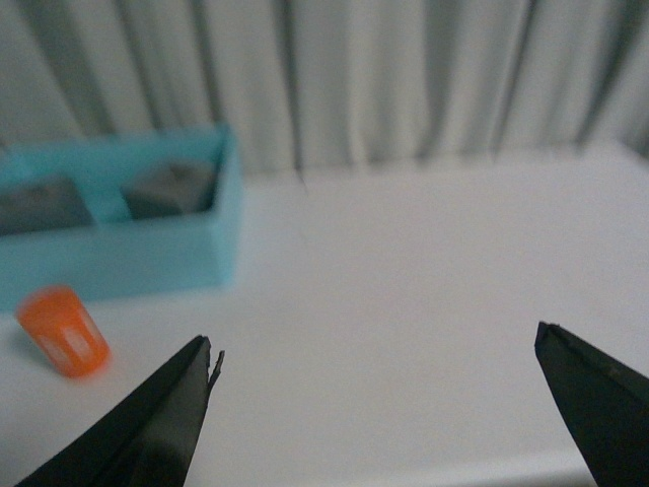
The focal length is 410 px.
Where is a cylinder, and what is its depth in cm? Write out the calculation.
Location: (64, 331)
Edge pixels: (35, 292), (95, 373)
Apparent size = sqrt((95 - 35)^2 + (373 - 292)^2) = 101 px
Real size: about 9.1 cm
Depth = focal length * real size / apparent size = 410 * 9.1 / 101 = 36.9 cm
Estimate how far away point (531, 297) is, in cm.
44.7
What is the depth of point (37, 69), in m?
0.524
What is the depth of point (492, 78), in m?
0.570
